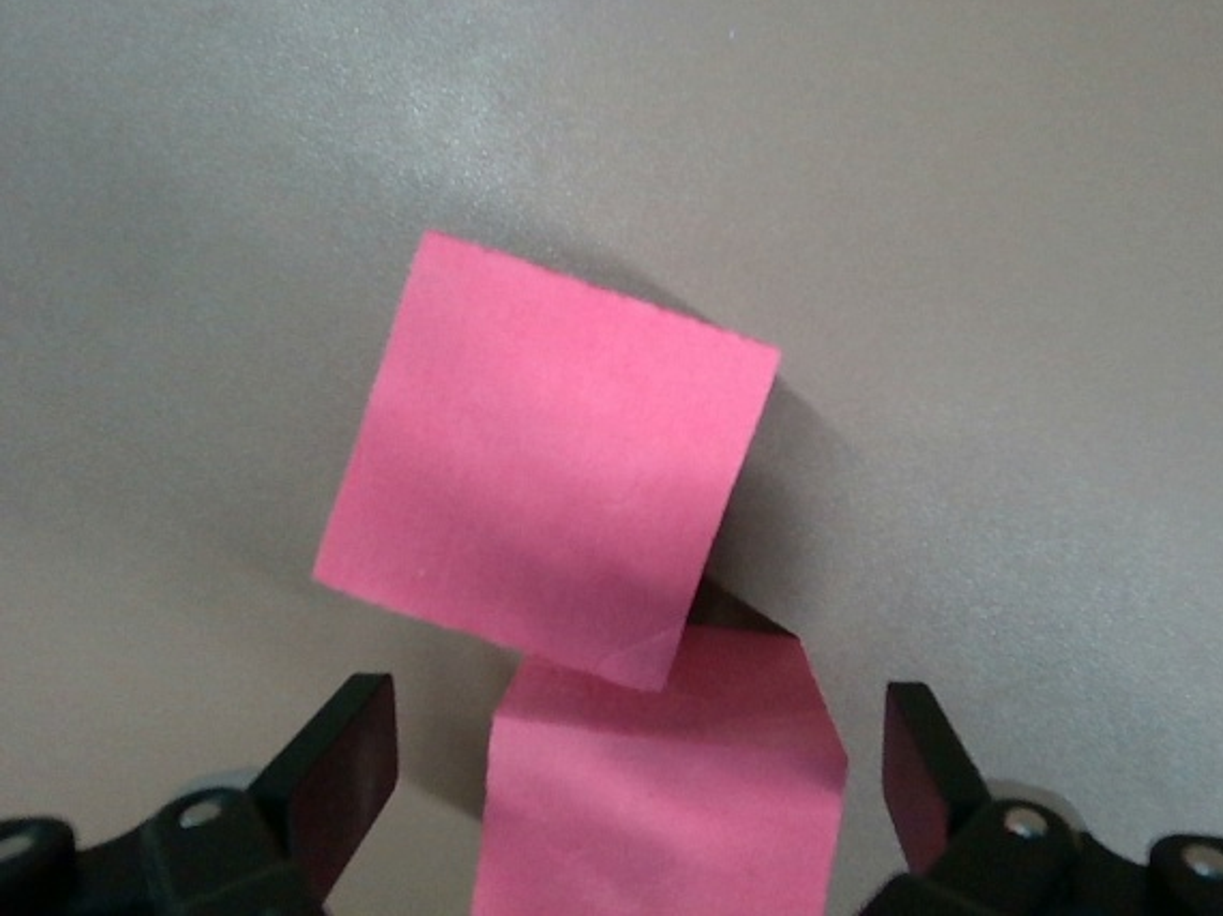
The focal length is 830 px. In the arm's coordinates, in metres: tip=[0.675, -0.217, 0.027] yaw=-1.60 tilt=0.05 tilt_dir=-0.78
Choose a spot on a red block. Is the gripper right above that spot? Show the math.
Red block: at (668, 799)
Where the gripper would land: (641, 724)
Gap right in the picture ≈ 0.006 m
Gap up in the picture ≈ 0.000 m
Picture right, in the arm's axes = (cos(yaw), sin(yaw)) = (cos(-1.60), sin(-1.60)) = (-0.029, -1.000)
Picture up, in the arm's axes = (-sin(yaw), cos(yaw)) = (1.000, -0.029)
Move = gap right × picture right + gap up × picture up = 0.006 × (-0.029, -1.000) + 0.000 × (1.000, -0.029) = (0.000, -0.006) m
Goal = tip + move = (0.675, -0.217) + (0.000, -0.006) = (0.675, -0.223) m
Length of the move = √(0.000² + (-0.006)²) = 0.006 m
Lined up (within 0.02 m)? 0.006 < 0.02, so yes
